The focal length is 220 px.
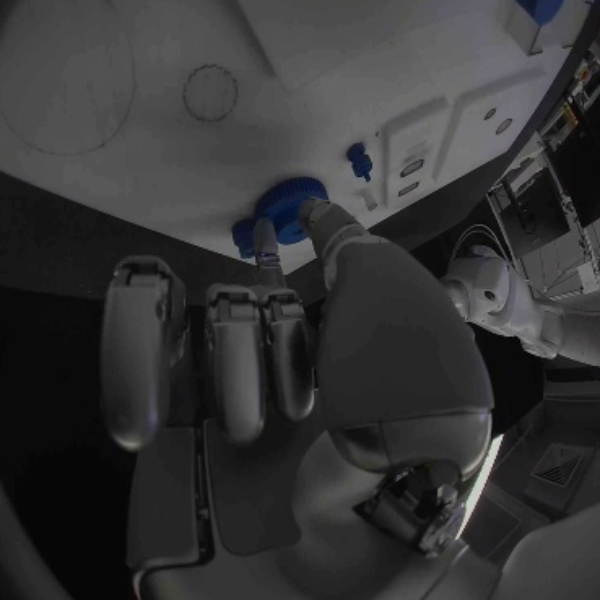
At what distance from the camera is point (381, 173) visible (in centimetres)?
16.8

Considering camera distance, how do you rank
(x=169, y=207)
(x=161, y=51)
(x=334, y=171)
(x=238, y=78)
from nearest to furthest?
1. (x=161, y=51)
2. (x=238, y=78)
3. (x=169, y=207)
4. (x=334, y=171)

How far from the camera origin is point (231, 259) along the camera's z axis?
0.21m

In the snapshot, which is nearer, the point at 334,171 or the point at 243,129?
the point at 243,129

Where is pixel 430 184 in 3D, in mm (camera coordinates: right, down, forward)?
(155, -107, 216)

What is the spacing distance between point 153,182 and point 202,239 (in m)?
0.07

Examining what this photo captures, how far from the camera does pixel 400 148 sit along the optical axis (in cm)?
13.3

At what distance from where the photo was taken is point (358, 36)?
55 millimetres

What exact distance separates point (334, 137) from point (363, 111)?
22 millimetres

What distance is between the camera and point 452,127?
0.417 ft

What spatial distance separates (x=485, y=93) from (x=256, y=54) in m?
0.17

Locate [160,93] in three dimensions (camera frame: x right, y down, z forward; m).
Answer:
(-0.056, -0.062, 0.059)

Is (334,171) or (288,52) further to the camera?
(334,171)

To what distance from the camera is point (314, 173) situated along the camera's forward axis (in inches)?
5.60

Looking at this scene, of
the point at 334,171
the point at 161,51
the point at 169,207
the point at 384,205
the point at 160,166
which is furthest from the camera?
the point at 384,205

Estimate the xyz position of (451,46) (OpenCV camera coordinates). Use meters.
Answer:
(0.082, -0.109, 0.067)

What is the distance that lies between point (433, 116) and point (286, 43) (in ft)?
0.38

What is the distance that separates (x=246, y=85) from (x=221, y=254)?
13.9 centimetres

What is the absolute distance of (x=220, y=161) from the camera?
104 mm

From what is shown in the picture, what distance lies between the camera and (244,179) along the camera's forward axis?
124mm

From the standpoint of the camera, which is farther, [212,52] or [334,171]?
[334,171]

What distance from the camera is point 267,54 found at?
0.178 ft

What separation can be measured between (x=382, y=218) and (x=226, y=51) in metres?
0.25
